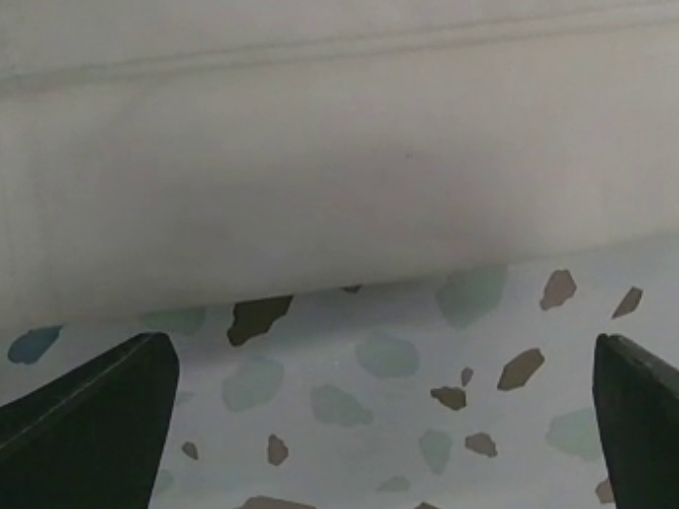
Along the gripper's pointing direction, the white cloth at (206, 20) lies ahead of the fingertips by 4.9 cm.
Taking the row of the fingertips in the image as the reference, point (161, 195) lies above it.
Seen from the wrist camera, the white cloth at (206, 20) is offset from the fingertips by 3.4 cm to the left.
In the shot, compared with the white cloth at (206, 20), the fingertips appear lower.
